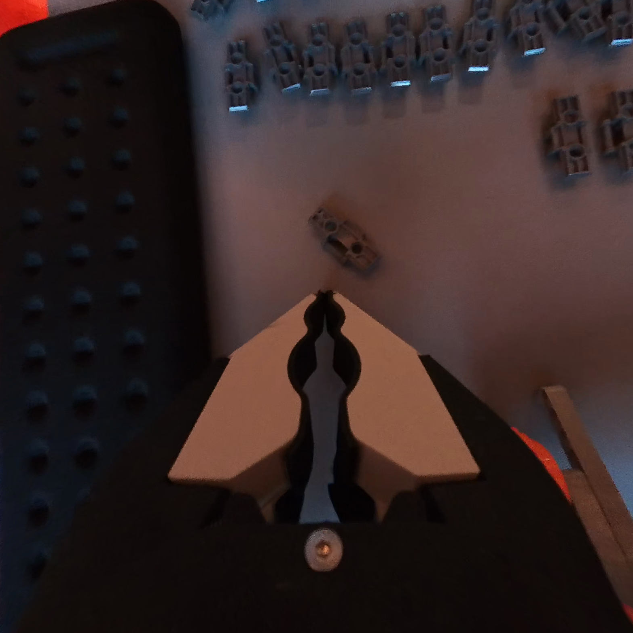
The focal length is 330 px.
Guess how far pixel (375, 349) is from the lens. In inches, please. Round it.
4 in
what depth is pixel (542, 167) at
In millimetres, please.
148 mm
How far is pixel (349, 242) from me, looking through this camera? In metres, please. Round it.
0.15 m
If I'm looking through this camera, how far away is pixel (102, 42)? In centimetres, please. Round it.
17 cm
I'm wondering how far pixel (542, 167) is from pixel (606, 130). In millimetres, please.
29 mm
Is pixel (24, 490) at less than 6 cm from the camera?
no
